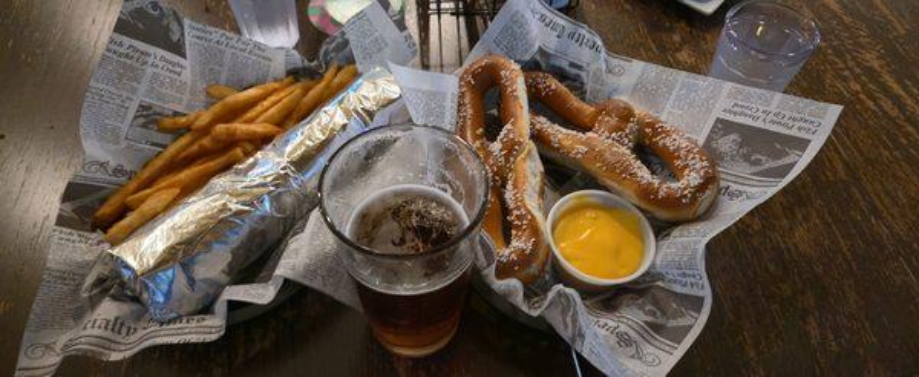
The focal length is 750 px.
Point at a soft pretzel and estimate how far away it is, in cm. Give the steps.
Position in the image: (507, 166)
Edges: (486, 57), (529, 282)
Size in pixels = √((529 - 486)² + (282 - 57)²) = 229 px
Actual size ≈ 15.8 cm
Distance from the camera = focal length · actual size / size in pixels = 750 · 15.8 / 229 = 51.7 cm
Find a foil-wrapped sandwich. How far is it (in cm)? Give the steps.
Position in the image: (238, 210)
Edges: (85, 290), (394, 81)
Size in pixels = √((394 - 85)² + (290 - 81)²) = 373 px
Actual size ≈ 23.1 cm
Distance from the camera = focal length · actual size / size in pixels = 750 · 23.1 / 373 = 46.4 cm
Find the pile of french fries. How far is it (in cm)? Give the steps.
Position in the image: (215, 144)
Edges: (95, 224), (353, 65)
Size in pixels = √((353 - 95)² + (224 - 65)²) = 303 px
Actual size ≈ 20.8 cm
Distance from the camera = focal length · actual size / size in pixels = 750 · 20.8 / 303 = 51.5 cm
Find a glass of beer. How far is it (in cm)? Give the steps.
Position in the image: (408, 229)
Edges: (398, 127), (420, 354)
Size in pixels = √((420 - 398)² + (354 - 127)²) = 228 px
Actual size ≈ 13.0 cm
Distance from the camera = focal length · actual size / size in pixels = 750 · 13.0 / 228 = 42.8 cm
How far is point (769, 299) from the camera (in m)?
0.47
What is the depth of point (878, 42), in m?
0.65
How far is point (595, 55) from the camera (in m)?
0.57
